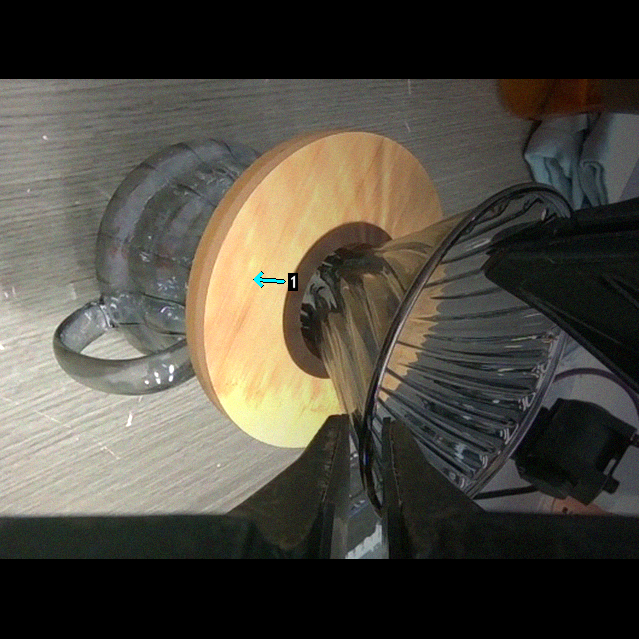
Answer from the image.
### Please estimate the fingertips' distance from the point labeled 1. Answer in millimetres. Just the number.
56

